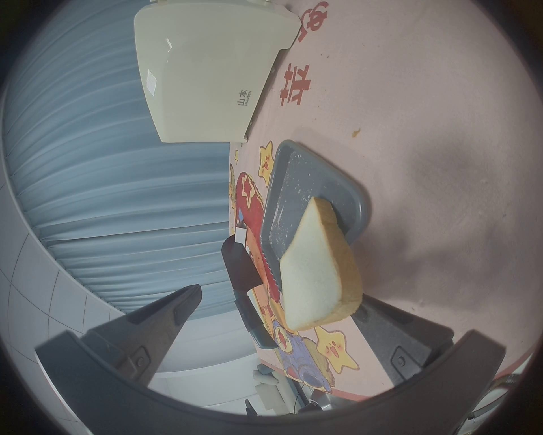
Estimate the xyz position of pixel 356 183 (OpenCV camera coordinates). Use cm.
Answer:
(5.1, -2.0, 7.9)

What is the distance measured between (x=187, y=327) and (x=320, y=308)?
406.0 cm

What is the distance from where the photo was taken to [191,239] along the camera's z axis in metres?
1.192

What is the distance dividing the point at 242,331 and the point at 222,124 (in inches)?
158.55

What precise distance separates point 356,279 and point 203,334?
4071 mm

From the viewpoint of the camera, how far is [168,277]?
55.90 inches

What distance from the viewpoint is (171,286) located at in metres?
1.555

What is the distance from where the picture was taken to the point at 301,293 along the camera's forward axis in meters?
0.099

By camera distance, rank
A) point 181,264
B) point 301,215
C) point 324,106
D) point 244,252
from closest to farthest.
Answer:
1. point 324,106
2. point 301,215
3. point 244,252
4. point 181,264

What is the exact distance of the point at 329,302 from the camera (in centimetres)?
6.5

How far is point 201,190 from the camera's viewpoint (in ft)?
3.191

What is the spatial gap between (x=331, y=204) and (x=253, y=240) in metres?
0.226

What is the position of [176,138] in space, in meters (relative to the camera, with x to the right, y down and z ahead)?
(-0.155, -0.129, 0.196)

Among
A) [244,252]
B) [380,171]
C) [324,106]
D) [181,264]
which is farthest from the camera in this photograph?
[181,264]

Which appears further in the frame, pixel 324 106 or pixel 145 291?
pixel 145 291

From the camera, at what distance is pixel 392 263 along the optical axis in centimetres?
6.3

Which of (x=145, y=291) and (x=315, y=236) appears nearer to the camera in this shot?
(x=315, y=236)

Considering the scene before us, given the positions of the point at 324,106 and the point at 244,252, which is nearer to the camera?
the point at 324,106

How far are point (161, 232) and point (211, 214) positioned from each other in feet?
1.485

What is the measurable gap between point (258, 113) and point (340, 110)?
158 mm

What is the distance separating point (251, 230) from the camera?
308 mm

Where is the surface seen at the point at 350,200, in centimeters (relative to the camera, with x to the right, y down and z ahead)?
(4.6, -1.0, 7.9)

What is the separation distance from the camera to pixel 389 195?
62 millimetres
